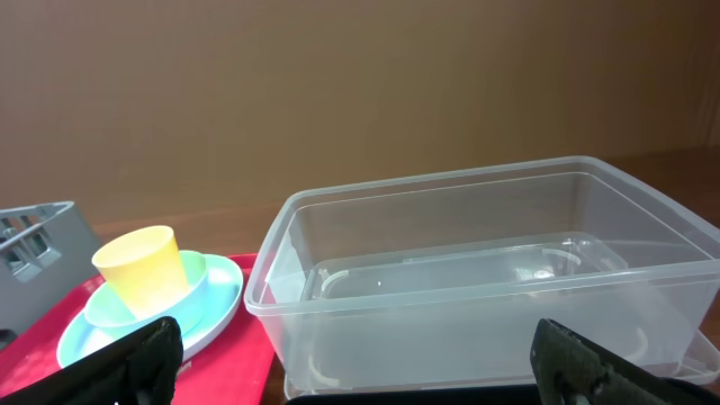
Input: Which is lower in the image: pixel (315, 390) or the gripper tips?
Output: pixel (315, 390)
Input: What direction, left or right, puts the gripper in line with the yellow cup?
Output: left
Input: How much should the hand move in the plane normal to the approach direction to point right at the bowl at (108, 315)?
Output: left 24.3 cm, down 17.6 cm
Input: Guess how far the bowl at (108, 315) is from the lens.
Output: about 35.2 cm
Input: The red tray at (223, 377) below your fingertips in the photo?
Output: yes
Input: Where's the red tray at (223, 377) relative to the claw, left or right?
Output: left
